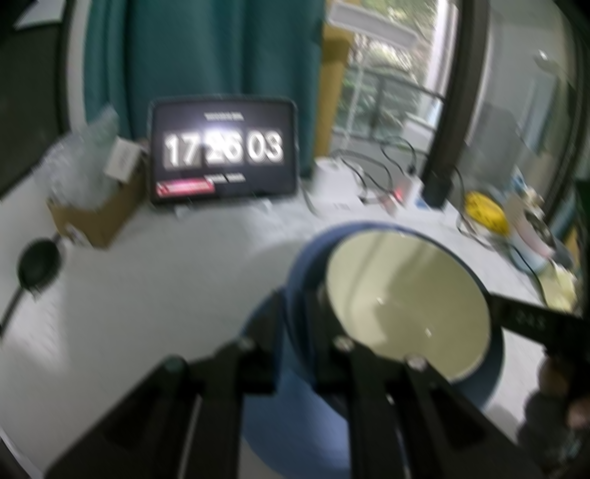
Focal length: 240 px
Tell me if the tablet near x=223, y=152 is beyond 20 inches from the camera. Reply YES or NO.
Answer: NO
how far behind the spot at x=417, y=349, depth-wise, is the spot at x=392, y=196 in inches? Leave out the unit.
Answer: 11.8
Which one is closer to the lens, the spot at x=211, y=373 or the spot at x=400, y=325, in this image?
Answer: spot at x=211, y=373
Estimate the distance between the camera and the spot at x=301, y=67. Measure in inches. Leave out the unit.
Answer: 12.0
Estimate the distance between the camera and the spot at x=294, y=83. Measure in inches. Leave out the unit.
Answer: 13.0
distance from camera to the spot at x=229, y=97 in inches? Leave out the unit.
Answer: 12.6
